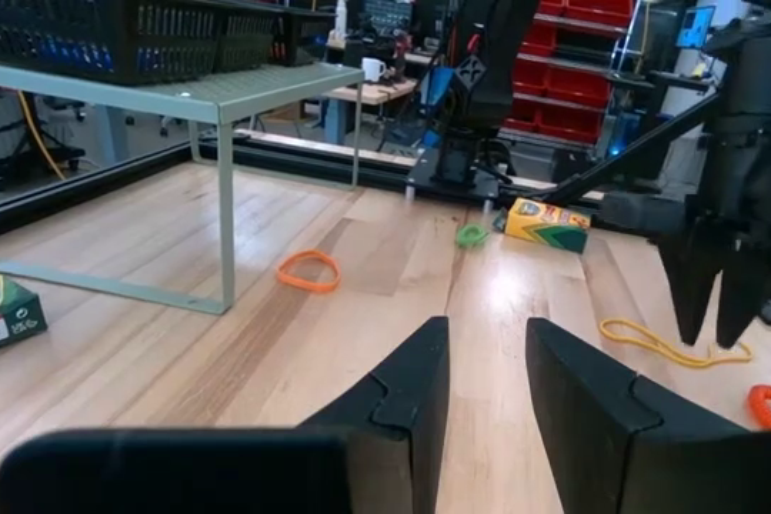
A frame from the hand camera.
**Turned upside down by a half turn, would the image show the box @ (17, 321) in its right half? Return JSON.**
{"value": "yes"}

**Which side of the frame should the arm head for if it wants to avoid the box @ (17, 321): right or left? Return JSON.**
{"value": "right"}

